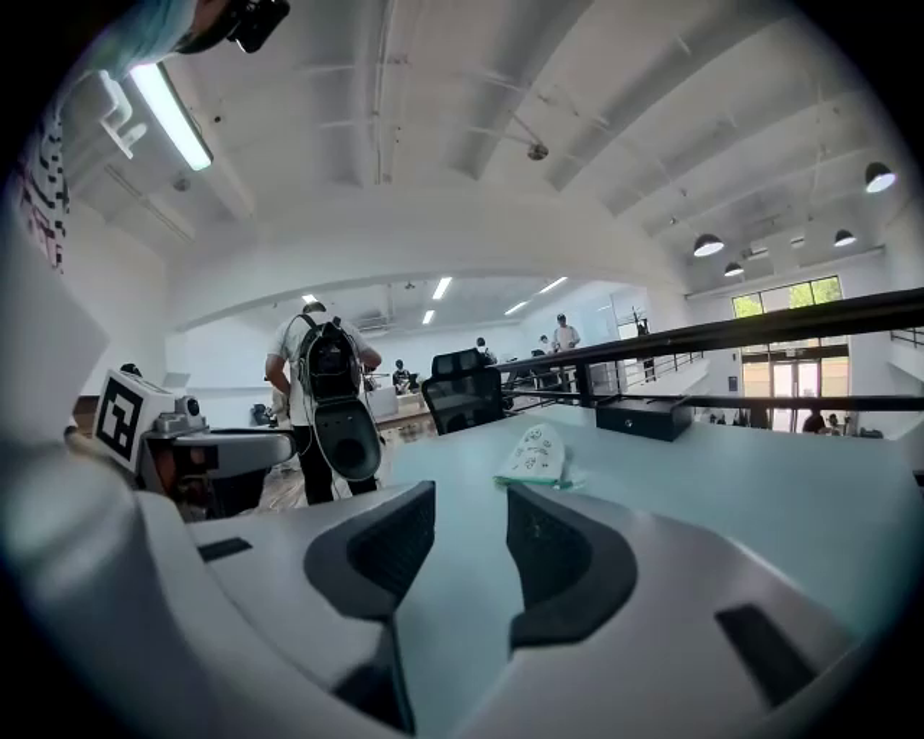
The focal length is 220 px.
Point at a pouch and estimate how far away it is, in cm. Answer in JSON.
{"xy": [534, 453], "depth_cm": 46.0}
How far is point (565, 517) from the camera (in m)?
0.065
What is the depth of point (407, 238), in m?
2.224
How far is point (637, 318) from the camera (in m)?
4.037
